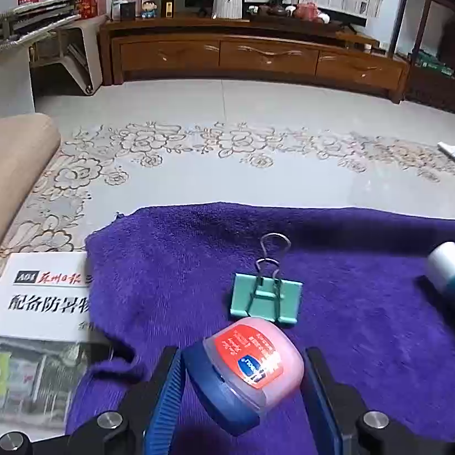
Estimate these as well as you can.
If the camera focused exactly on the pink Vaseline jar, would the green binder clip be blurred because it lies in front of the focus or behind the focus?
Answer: Behind the focus
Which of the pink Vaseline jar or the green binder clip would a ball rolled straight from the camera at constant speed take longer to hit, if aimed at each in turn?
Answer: The green binder clip
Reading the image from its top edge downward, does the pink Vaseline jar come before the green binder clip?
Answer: No
